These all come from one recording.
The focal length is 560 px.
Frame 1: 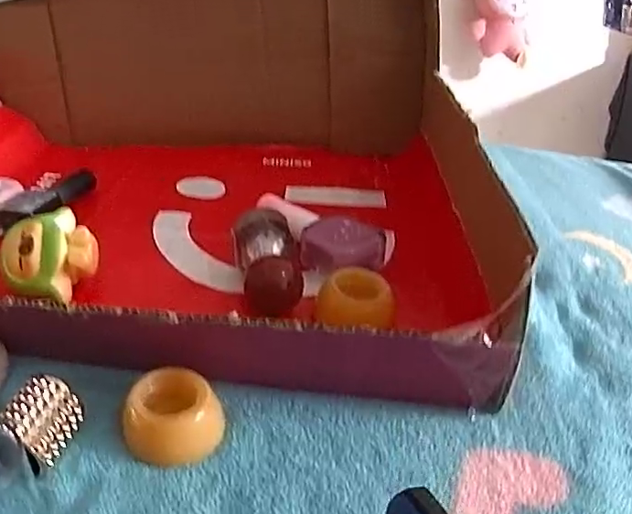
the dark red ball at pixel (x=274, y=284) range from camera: 0.241 m
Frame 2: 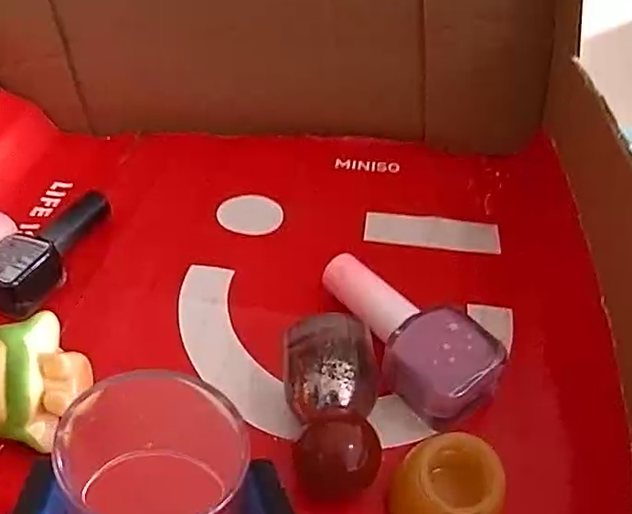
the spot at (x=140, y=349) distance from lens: 0.206 m
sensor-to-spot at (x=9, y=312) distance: 0.218 m
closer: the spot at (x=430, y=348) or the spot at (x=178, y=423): the spot at (x=178, y=423)
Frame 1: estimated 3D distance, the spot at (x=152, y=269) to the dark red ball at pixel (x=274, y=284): 0.076 m
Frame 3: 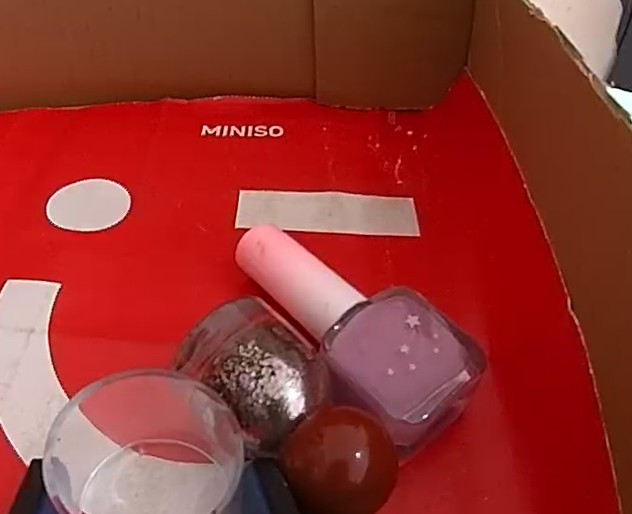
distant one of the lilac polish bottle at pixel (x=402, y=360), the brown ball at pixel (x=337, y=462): the lilac polish bottle
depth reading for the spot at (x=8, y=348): 0.146 m
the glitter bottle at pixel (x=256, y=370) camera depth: 0.119 m
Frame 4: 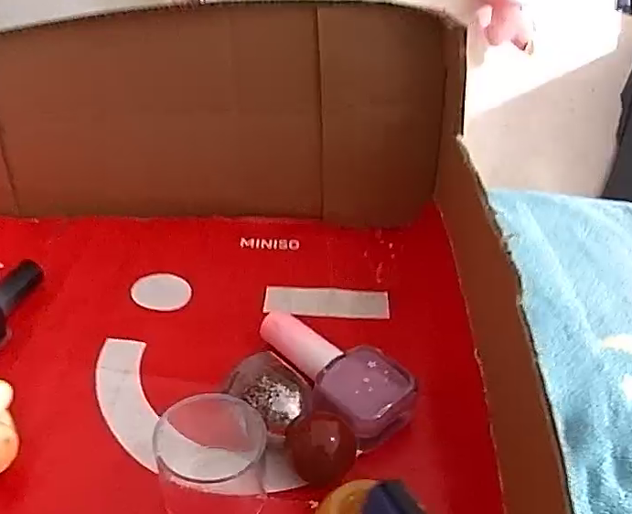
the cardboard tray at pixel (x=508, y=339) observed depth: 0.188 m
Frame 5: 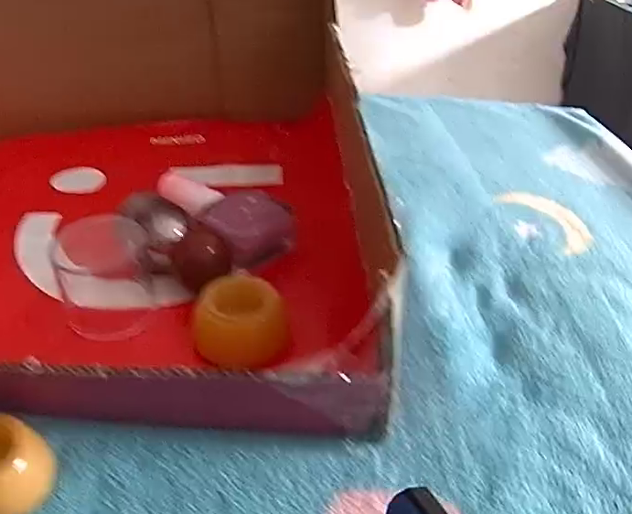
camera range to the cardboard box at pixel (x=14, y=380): 0.148 m
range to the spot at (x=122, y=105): 0.369 m
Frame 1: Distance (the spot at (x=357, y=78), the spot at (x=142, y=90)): 0.165 m
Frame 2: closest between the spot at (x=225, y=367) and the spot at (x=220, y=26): the spot at (x=225, y=367)
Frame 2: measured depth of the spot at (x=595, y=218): 0.208 m
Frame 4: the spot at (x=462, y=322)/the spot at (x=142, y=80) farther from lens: the spot at (x=142, y=80)
